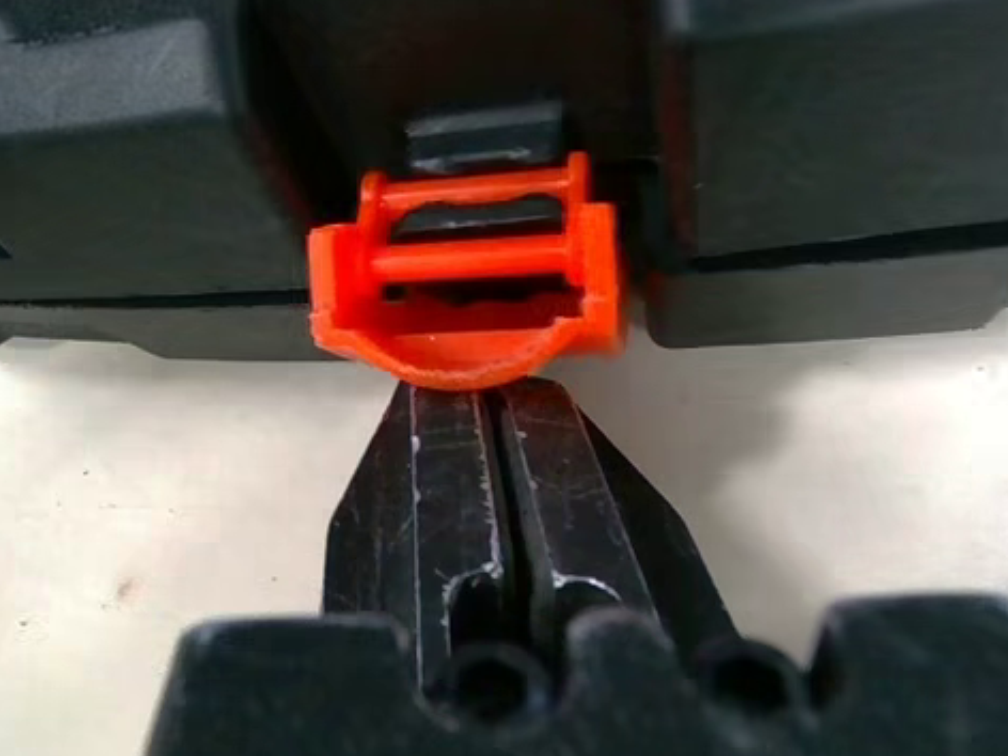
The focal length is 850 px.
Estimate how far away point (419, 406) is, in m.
0.093
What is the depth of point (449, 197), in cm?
8.1
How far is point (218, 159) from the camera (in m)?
0.072
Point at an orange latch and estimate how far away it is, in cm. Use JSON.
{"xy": [464, 280], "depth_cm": 8.3}
